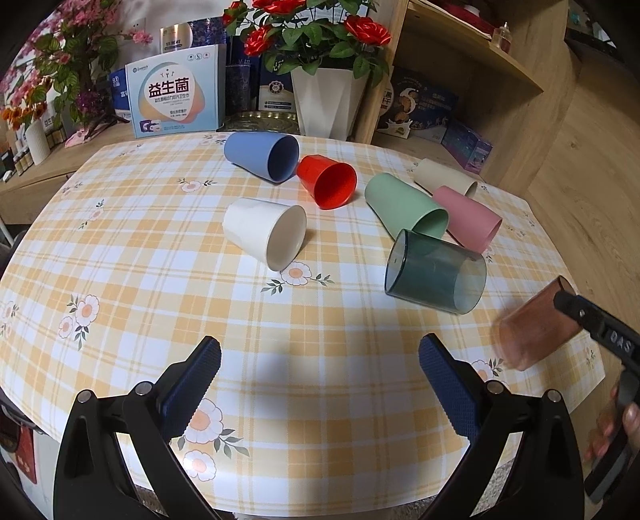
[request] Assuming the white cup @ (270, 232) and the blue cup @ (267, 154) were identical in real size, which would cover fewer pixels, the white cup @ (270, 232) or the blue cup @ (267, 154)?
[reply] the blue cup
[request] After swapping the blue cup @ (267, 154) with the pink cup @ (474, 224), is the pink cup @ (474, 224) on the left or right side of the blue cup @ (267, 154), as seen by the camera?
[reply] left
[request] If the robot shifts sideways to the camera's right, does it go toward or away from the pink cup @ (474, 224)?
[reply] toward
